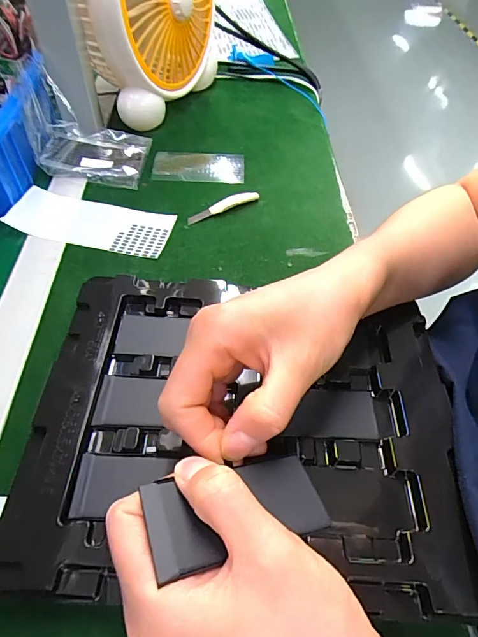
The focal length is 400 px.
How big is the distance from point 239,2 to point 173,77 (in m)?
0.336

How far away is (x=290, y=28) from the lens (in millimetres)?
779

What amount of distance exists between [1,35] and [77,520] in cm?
49.5

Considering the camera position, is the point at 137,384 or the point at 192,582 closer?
the point at 192,582

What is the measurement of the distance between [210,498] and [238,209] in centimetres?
34.5

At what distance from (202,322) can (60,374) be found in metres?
0.146

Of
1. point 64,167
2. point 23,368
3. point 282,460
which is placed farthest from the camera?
point 64,167

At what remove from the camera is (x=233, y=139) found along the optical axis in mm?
523

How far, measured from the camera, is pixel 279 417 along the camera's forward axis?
0.576 ft

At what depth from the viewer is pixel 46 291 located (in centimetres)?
36.3

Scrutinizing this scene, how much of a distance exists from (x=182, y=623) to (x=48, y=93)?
1.595 ft

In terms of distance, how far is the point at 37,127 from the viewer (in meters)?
0.429

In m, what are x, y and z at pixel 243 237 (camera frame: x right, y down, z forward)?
(0.005, -0.083, 0.414)

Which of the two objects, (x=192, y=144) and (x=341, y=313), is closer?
(x=341, y=313)

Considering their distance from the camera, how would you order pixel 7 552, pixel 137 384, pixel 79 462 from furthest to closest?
pixel 137 384, pixel 79 462, pixel 7 552

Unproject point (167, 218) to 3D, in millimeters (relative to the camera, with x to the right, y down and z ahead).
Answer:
(-74, -105, 421)

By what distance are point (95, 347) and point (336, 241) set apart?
0.260 m

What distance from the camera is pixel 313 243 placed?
1.360ft

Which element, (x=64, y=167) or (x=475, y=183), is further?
(x=64, y=167)

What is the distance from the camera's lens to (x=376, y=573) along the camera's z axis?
0.705 feet

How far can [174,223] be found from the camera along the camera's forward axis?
41.8 centimetres

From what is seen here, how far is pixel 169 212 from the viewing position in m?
0.428

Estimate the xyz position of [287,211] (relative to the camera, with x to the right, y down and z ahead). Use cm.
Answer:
(5.4, -11.9, 44.7)
